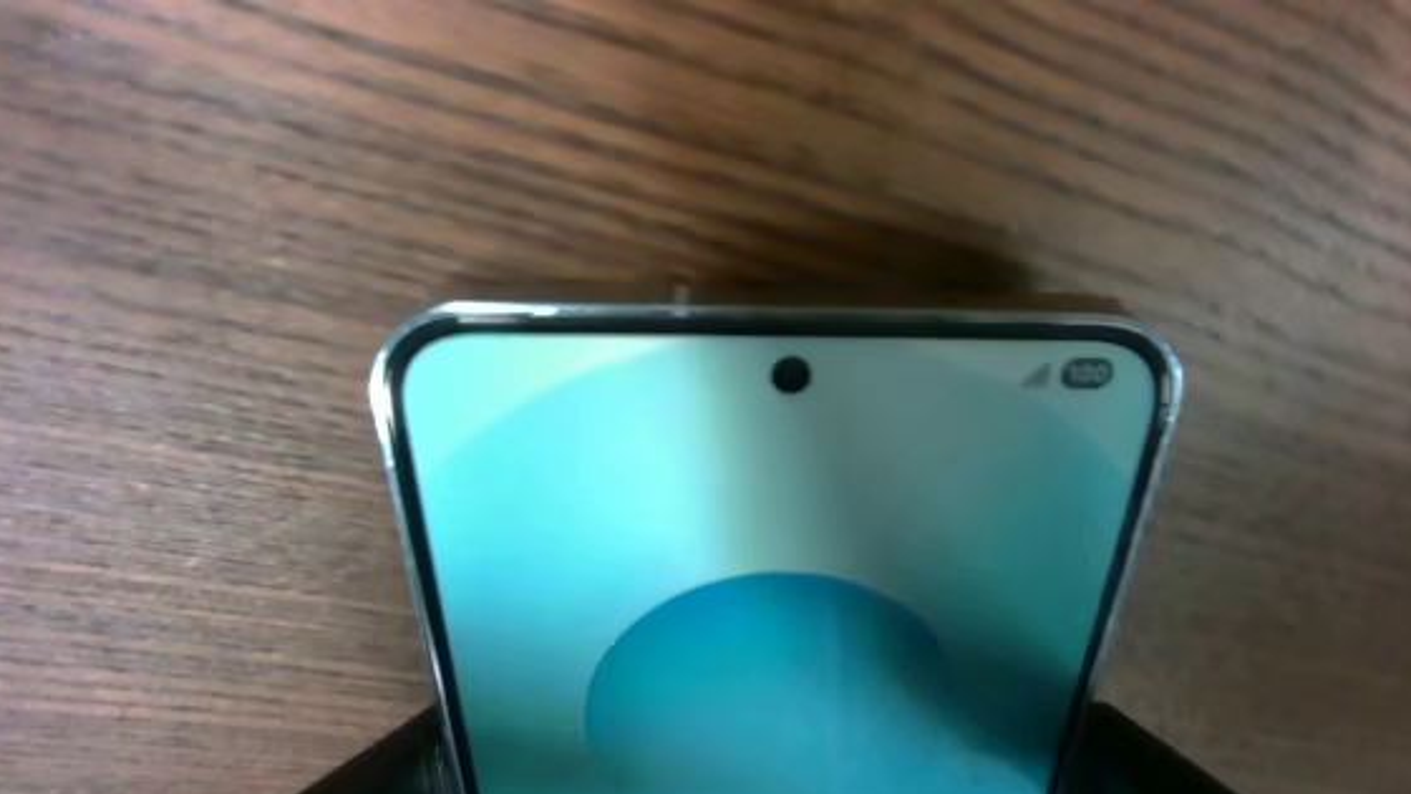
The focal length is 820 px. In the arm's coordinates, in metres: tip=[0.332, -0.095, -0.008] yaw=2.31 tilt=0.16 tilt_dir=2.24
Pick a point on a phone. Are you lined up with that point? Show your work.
Phone: at (767, 515)
Spot straight below the gripper: (769, 744)
Gap right in the image: about -0.001 m
Gap up in the image: about 0.035 m
Image right, in the arm's axes = (cos(yaw), sin(yaw)) = (cos(2.31), sin(2.31)) = (-0.674, 0.739)
Image up, in the arm's axes = (-sin(yaw), cos(yaw)) = (-0.739, -0.674)
Move = gap right * image right + gap up * image up = -0.001 * (-0.674, 0.739) + 0.035 * (-0.739, -0.674) = (-0.025, -0.024) m
New position = tip + move = (0.332, -0.095) + (-0.025, -0.024) = (0.307, -0.119) m
Length of the move = sqrt((-0.025)^2 + (-0.024)^2) = 0.035 m
Lined up (within 0.02 m)? 0.035 >= 0.02, so no
